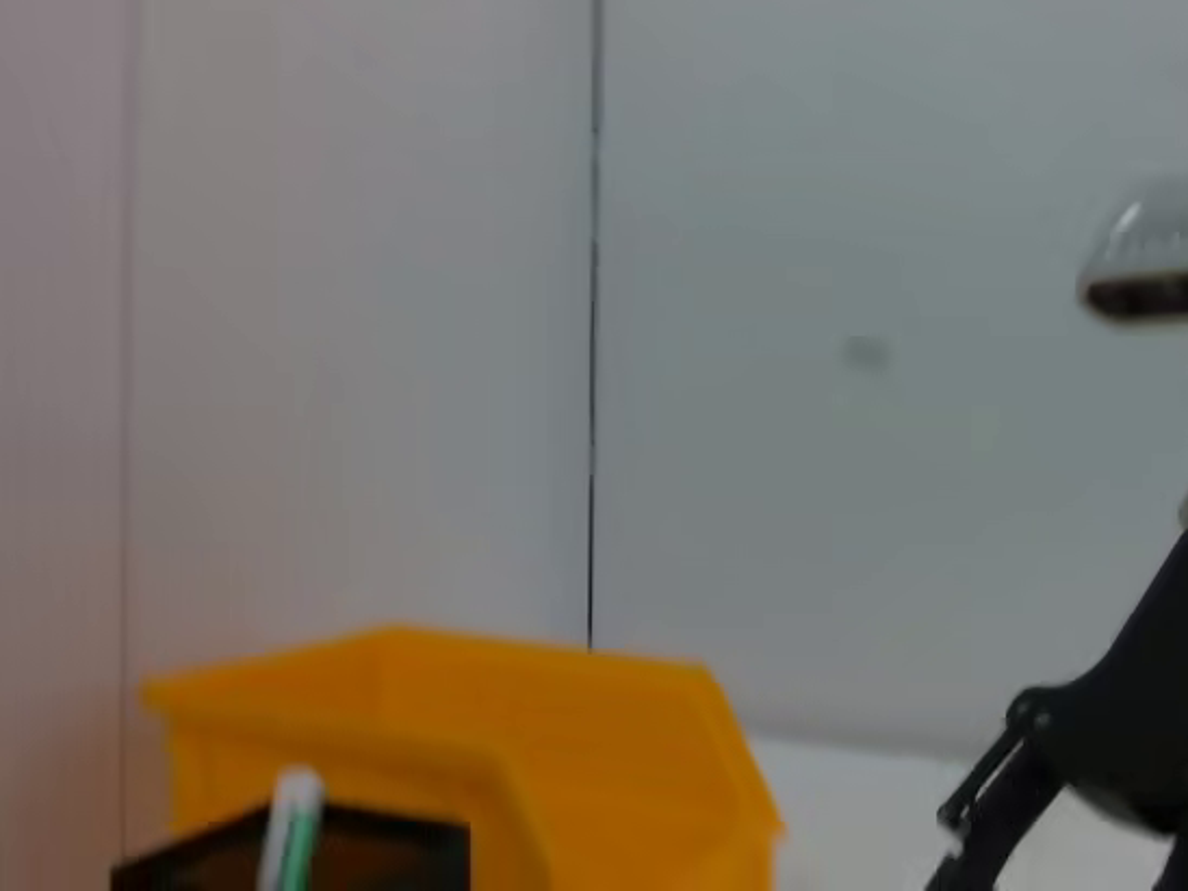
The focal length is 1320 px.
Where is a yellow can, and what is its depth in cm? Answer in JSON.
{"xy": [501, 729], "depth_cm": 58.9}
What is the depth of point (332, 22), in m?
0.70
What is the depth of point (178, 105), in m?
0.60
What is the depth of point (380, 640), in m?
0.64
